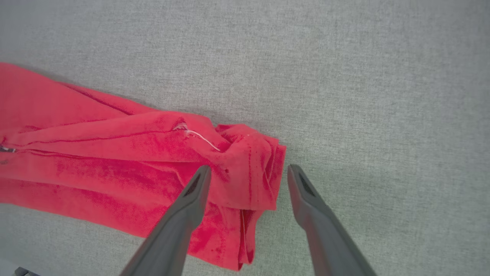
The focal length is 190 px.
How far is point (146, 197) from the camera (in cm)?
14.6
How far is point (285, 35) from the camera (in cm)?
15.8
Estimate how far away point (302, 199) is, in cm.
8.1
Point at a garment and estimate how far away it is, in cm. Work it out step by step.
Position in the image: (115, 153)
Edges: (114, 228), (145, 106)
Apparent span = sqrt((145 - 114)^2 + (228 - 106)^2) = 126 px
True span ≈ 10.5 cm
Distance = focal length * true span / apparent span = 190 * 10.5 / 126 = 15.8 cm
